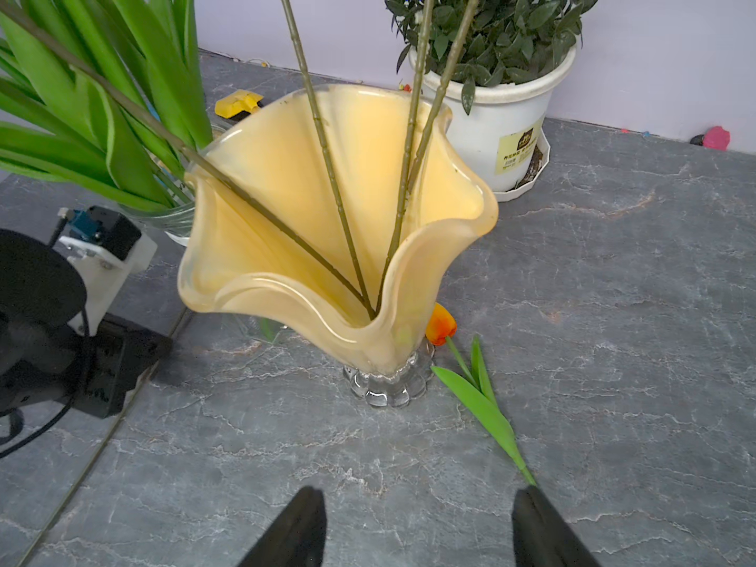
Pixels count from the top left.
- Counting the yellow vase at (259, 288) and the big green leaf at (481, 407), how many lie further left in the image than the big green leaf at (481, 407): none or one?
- one
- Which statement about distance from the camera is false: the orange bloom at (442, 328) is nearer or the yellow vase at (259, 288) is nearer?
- the orange bloom is nearer
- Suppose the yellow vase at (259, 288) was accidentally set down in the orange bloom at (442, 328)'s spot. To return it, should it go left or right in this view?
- left
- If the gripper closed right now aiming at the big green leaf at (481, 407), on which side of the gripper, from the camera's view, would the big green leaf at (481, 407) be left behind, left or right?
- right
